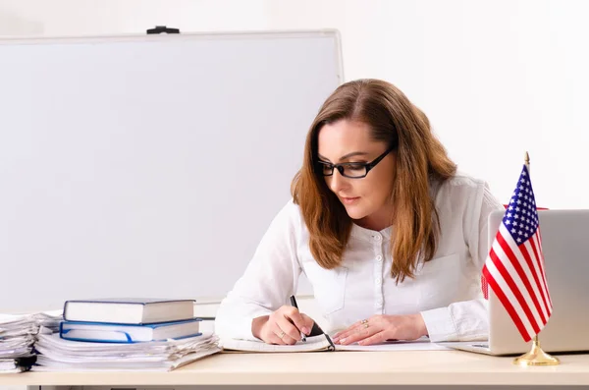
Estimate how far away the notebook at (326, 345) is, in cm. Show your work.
Edges: (219, 344), (441, 342)
Real size ≈ 37.9 cm
Size in pixels = √((441 - 219)² + (344 - 342)²) = 222 px
Focal length ≈ 1250 px
Depth = focal length × real size / size in pixels = 1250 × 37.9 / 222 = 213.4 cm
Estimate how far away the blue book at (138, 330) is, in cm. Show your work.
Edges: (59, 332), (199, 330)
Real size ≈ 22.3 cm
Size in pixels = √((199 - 59)² + (332 - 330)²) = 140 px
Depth = focal length × real size / size in pixels = 1250 × 22.3 / 140 = 199.1 cm
